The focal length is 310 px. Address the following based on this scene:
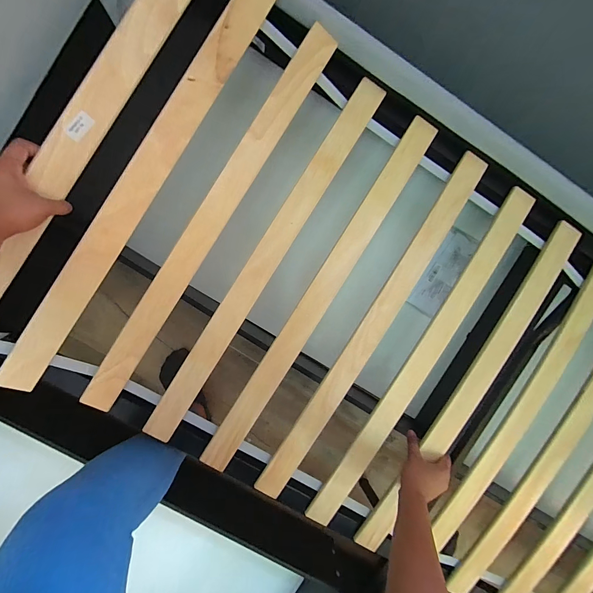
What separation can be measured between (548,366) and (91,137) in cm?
86.2

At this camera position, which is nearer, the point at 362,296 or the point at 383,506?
the point at 383,506

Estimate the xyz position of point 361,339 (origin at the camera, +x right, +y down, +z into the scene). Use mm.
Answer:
(120, 80, 558)

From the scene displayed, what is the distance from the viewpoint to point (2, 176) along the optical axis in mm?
374

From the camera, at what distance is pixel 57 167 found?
42.9cm

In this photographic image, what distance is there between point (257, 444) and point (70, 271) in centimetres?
63.4

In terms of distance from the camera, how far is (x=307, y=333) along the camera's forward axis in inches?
21.60

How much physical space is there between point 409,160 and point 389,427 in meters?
0.488

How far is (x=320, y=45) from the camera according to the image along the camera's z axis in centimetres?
49.6

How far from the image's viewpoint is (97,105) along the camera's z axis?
0.431 meters

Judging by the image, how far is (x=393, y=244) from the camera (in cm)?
74.4

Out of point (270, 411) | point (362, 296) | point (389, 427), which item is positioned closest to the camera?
point (389, 427)

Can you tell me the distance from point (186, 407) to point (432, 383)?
2.052 ft

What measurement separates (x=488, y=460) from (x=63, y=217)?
0.869 m

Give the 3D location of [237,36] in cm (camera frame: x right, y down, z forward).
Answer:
(-8.9, -38.8, 46.2)

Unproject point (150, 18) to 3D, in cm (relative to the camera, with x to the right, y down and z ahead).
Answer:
(-20.0, -38.2, 42.6)

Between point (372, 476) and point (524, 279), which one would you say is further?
point (372, 476)

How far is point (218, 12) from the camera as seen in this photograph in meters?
0.447

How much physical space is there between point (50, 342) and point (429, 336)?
0.627 metres

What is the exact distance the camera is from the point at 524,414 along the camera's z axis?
22.84 inches

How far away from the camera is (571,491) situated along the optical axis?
2.209 feet

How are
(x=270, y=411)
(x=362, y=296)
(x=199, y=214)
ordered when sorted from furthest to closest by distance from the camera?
(x=270, y=411), (x=362, y=296), (x=199, y=214)
